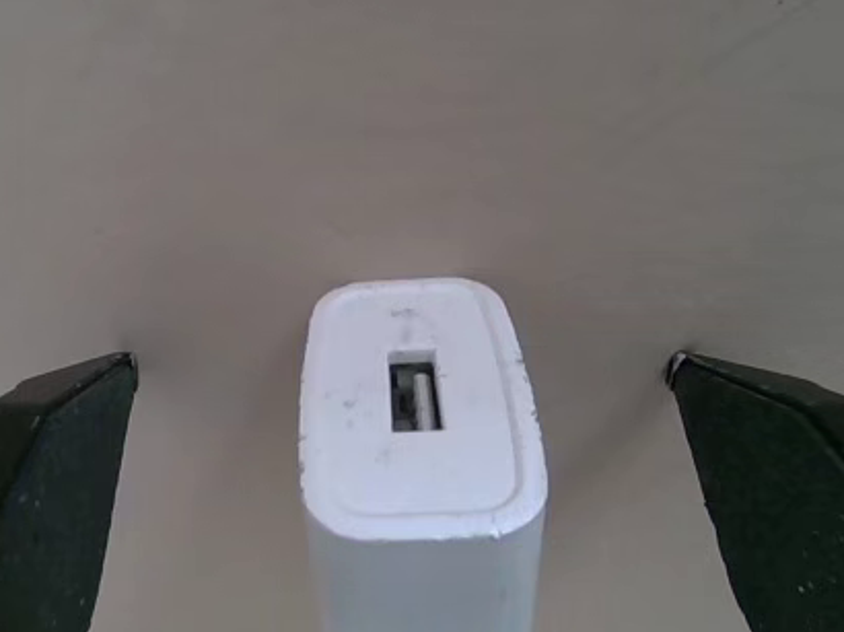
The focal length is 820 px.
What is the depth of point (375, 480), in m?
0.08
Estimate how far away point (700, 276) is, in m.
0.10
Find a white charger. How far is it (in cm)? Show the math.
Location: (420, 511)
Opposite edges: (309, 529), (542, 529)
Size in pixels = 542 - 309 = 233 px
Actual size ≈ 2.2 cm
Distance = focal length × actual size / size in pixels = 820 × 2.2 / 233 = 7.7 cm
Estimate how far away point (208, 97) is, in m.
0.09
